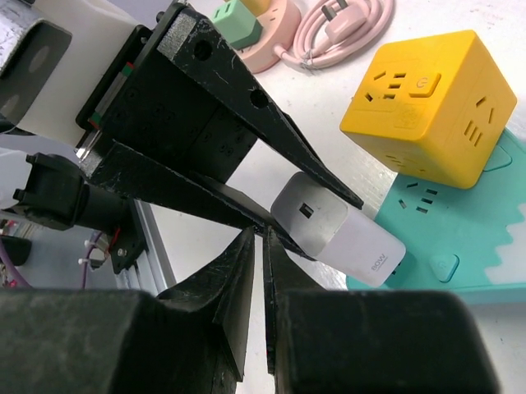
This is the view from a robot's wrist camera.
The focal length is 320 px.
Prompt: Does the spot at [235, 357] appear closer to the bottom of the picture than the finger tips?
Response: yes

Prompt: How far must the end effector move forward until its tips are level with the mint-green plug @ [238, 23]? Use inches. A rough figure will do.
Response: 11 inches

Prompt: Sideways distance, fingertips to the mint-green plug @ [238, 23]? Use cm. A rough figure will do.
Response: left 3 centimeters

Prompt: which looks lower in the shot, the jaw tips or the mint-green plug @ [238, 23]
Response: the jaw tips

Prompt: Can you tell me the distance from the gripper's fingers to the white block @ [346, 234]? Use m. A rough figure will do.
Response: 0.04 meters

